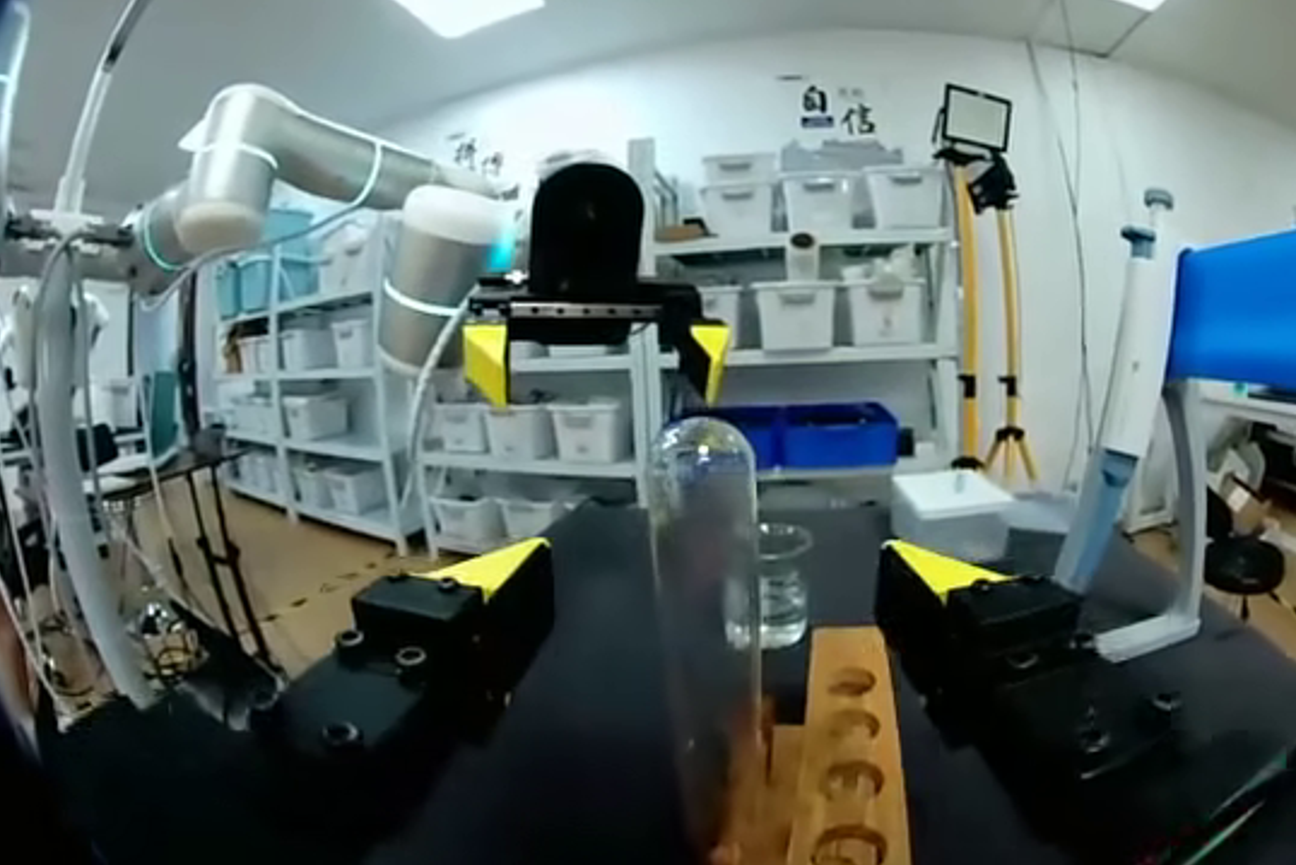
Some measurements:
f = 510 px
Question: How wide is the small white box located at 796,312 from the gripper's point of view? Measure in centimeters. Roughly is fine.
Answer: 26 centimeters

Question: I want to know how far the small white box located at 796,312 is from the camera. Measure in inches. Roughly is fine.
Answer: 67 inches

